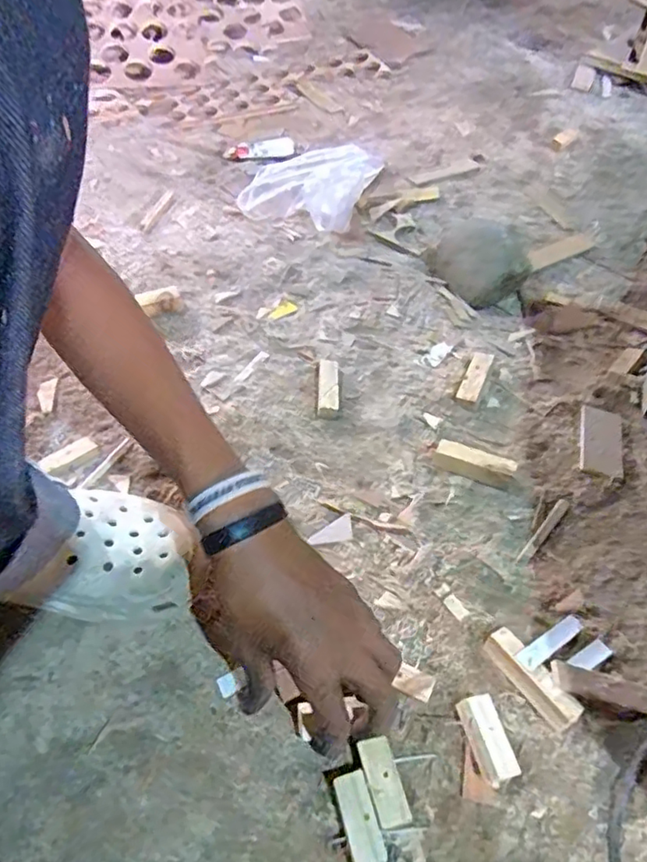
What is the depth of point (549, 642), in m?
0.462
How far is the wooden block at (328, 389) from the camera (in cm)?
65.8
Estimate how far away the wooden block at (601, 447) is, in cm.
61.1
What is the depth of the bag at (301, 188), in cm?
85.8
